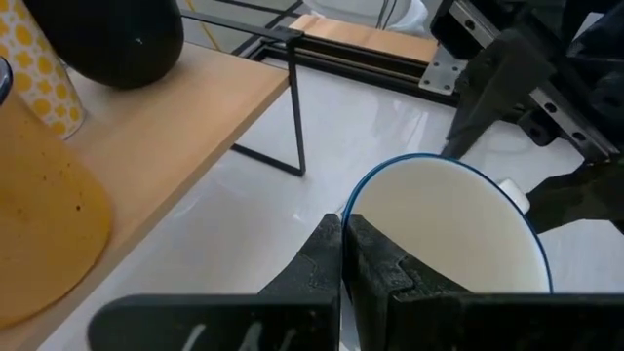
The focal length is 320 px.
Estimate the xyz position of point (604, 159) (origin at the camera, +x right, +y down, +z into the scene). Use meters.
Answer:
(0.146, -0.010, 0.157)

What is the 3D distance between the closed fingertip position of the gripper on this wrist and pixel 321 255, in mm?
36

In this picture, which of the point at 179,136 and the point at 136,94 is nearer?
the point at 179,136

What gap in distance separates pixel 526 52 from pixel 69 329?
420 mm

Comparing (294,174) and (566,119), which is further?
(294,174)

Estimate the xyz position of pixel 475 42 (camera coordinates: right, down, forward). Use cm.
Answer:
(9.5, -8.1, 18.6)

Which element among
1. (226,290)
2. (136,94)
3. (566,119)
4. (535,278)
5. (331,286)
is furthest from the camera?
(226,290)

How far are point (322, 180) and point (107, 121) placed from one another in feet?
0.773

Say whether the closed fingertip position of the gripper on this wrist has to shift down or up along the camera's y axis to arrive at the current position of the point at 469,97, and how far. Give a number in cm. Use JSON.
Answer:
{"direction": "up", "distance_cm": 6.1}

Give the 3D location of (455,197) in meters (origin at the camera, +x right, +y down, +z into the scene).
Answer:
(0.059, 0.008, 0.132)

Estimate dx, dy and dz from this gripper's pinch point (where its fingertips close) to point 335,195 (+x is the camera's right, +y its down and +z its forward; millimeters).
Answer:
(16, 1, 276)

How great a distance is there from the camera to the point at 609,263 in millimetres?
315

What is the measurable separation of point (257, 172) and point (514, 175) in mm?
326

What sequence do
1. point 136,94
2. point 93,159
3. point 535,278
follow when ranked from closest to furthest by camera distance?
1. point 535,278
2. point 93,159
3. point 136,94

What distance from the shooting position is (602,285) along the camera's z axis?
0.991ft

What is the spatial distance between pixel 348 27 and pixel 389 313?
67.1cm

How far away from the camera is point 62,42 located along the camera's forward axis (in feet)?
0.762

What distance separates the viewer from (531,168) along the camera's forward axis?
1.307 feet

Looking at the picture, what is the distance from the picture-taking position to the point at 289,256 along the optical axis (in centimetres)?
33.8

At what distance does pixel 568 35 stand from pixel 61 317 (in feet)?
0.978

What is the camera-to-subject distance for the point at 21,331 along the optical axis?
0.155m

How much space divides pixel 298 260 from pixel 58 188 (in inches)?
5.82

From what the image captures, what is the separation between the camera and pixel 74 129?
255 mm

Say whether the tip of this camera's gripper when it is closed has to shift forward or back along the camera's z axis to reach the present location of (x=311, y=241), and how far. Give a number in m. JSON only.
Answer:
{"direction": "back", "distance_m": 0.026}

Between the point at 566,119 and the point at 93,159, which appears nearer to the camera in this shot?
the point at 566,119

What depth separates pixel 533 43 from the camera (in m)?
0.144

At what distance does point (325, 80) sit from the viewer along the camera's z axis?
0.541m
